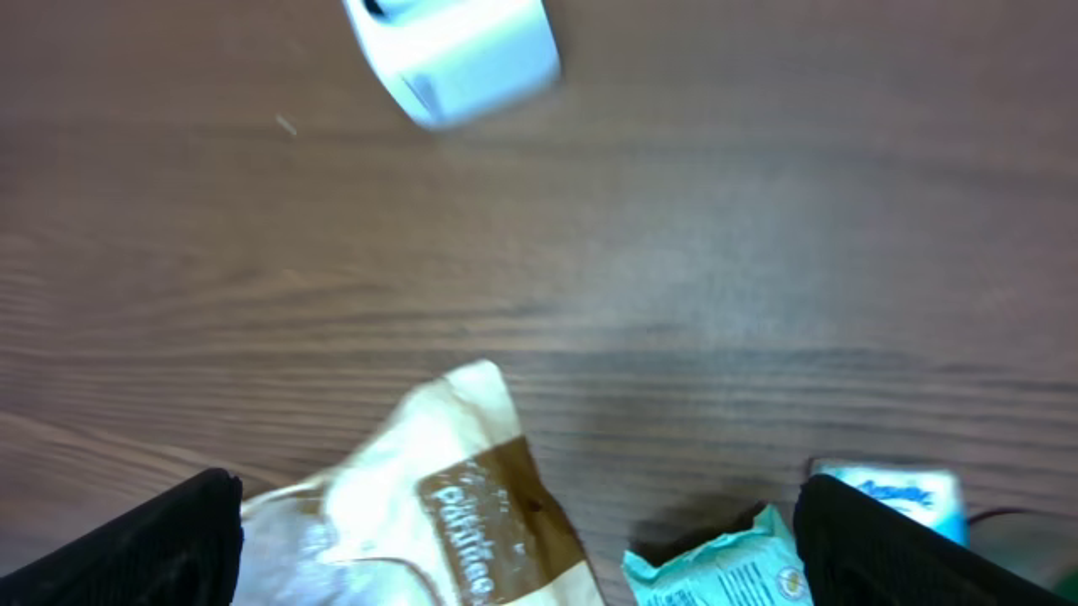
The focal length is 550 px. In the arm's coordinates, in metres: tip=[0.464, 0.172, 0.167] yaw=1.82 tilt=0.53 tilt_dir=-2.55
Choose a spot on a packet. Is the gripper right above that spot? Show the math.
Packet: at (425, 524)
Going straight down, the gripper lands at: (608, 395)
Gap right in the image ≈ -0.088 m
Gap up in the image ≈ -0.063 m
Image right, in the arm's axes = (cos(yaw), sin(yaw)) = (cos(1.82), sin(1.82)) = (-0.247, 0.969)
Image up, in the arm's axes = (-sin(yaw), cos(yaw)) = (-0.969, -0.247)
Move = gap right × image right + gap up × image up = -0.088 × (-0.247, 0.969) + (-0.063) × (-0.969, -0.247) = (0.083, -0.070) m
Target = tip + move = (0.464, 0.172) + (0.083, -0.070) = (0.547, 0.102) m
Length of the move = √(0.083² + (-0.070)²) = 0.109 m
Lined up (within 0.02 m)? 0.109 ≥ 0.02, so no
